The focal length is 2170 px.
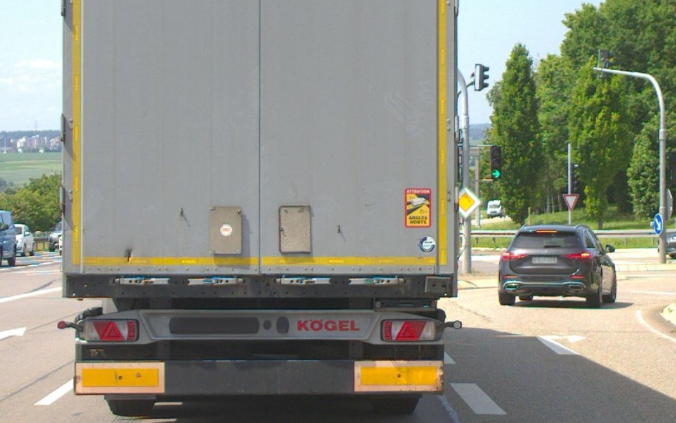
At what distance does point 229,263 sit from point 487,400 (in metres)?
5.15

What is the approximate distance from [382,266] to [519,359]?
400 inches

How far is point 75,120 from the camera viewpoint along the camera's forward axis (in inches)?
535

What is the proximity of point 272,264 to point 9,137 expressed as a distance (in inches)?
72.0

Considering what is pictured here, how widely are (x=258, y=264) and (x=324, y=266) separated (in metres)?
0.42

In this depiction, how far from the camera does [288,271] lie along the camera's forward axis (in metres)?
13.7

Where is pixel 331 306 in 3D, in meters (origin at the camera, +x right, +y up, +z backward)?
(-0.05, -0.75, -17.16)

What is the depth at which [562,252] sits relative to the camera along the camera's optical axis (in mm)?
37642

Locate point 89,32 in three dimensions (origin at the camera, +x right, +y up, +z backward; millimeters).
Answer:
(-1563, 1116, -13658)

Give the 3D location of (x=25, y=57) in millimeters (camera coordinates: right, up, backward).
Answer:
(-1945, 955, -13506)

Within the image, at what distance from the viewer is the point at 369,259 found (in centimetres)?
1377

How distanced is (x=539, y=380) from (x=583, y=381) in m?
0.46

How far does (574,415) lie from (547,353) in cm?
764

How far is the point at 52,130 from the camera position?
1352cm

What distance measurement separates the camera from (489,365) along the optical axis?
74.7ft

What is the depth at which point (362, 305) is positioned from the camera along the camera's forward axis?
645 inches

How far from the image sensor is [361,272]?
13.8 meters

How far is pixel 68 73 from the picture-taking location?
13677mm
